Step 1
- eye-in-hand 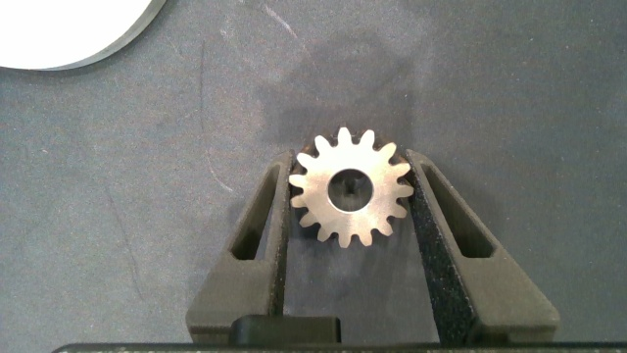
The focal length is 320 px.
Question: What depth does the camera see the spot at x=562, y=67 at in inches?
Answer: I'd say 5in.

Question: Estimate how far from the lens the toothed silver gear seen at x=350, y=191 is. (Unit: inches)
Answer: Its depth is about 5in.

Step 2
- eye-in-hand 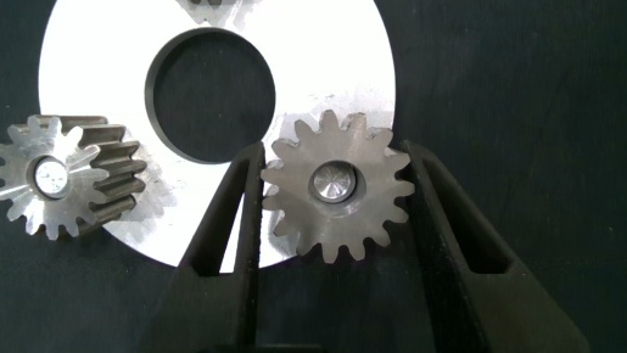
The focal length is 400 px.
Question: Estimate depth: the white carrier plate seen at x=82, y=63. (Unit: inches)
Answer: The depth is 6in.

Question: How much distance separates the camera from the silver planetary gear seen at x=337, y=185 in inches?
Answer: Maybe 4in.

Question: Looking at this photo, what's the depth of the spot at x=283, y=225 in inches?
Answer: It's roughly 4in from the lens.

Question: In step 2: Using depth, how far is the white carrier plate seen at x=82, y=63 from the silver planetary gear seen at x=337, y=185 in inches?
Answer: Roughly 4in.

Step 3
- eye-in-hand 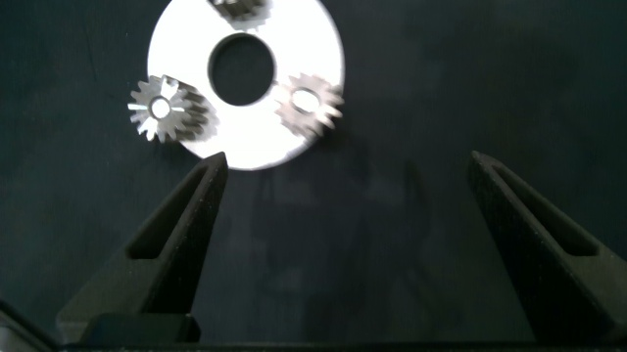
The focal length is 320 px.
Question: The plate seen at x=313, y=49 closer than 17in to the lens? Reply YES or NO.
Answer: YES

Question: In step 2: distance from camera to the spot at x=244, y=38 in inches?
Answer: 6in.

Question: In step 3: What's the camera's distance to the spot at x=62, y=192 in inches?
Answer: The depth is 10in.

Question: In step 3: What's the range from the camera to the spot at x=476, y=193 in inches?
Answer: About 5in.

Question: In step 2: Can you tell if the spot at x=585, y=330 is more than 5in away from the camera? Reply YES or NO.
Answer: YES

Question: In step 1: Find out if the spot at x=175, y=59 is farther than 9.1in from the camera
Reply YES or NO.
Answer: NO

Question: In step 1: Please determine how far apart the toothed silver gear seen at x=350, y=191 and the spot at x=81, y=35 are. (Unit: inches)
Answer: ~5in

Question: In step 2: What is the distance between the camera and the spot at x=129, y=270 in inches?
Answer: 7in.

